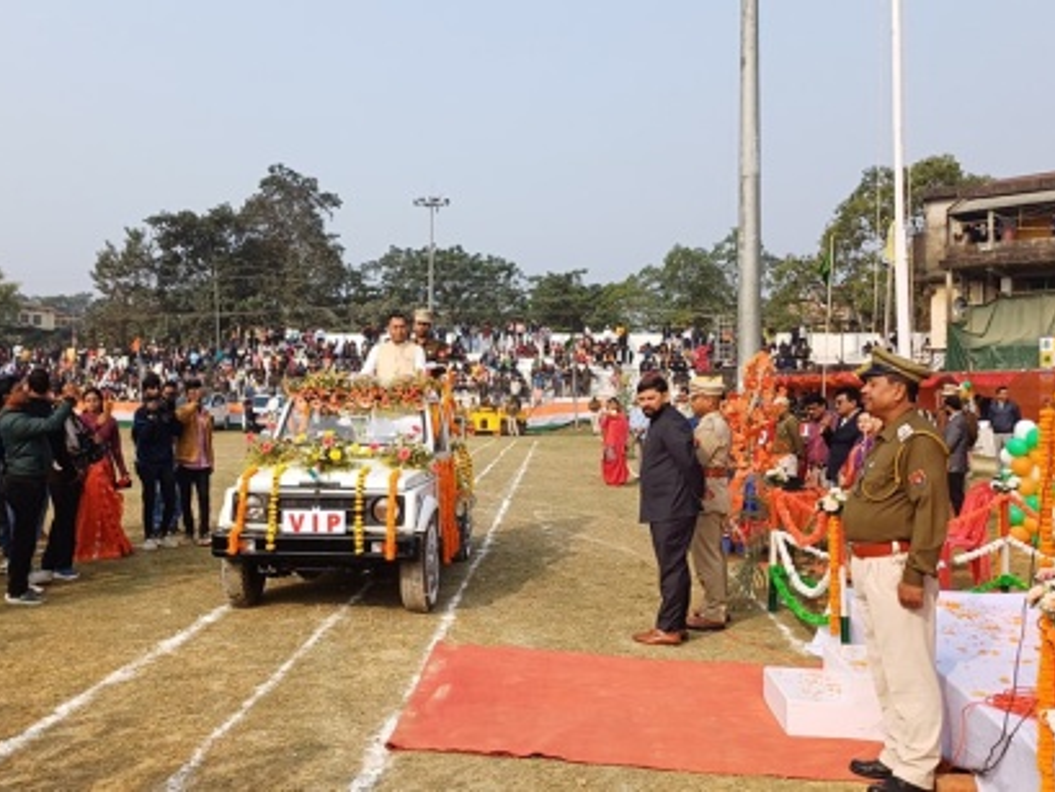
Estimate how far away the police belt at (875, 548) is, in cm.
482.4
